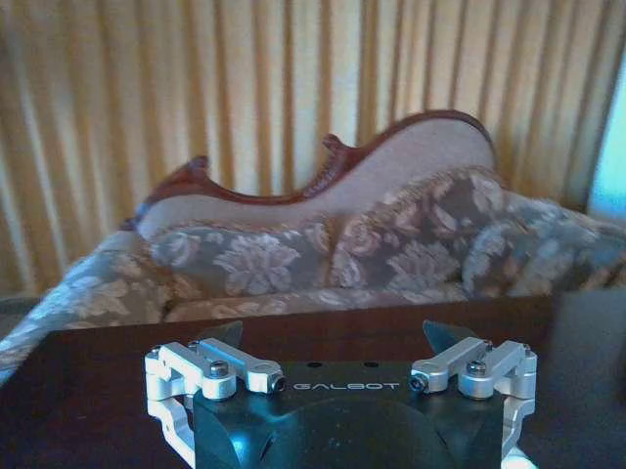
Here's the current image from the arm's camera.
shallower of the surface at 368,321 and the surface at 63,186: The surface at 368,321
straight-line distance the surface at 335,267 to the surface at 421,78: 4 feet
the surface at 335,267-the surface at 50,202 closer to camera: The surface at 335,267
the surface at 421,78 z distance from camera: 7 feet
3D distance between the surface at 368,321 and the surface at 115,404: 1 foot
